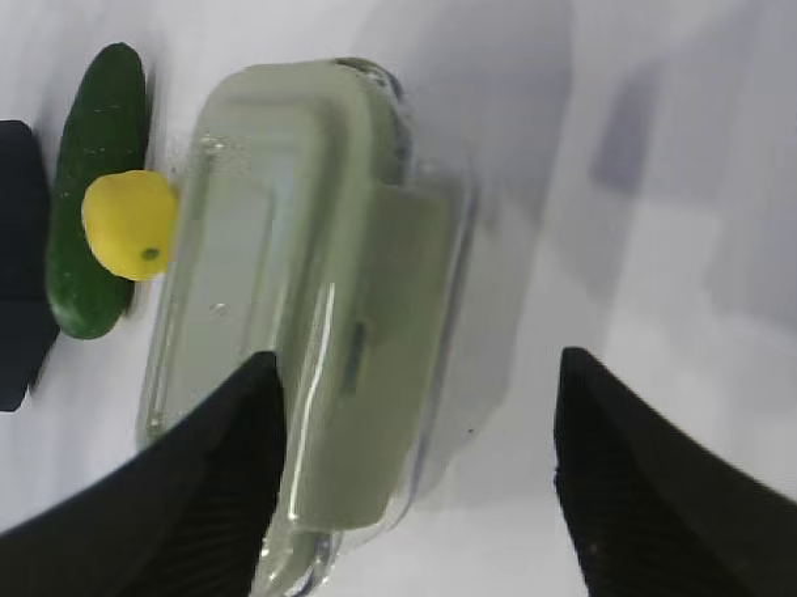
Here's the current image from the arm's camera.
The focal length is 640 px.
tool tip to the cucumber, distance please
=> The gap is 31.9 centimetres.
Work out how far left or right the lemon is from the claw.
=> Approximately 13.3 centimetres to the left.
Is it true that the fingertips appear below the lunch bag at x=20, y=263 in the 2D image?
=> Yes.
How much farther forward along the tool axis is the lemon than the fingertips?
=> 18.8 centimetres.
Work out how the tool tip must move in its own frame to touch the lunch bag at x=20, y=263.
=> Shift 26.1 centimetres to the left, 11.0 centimetres down and 30.4 centimetres forward.
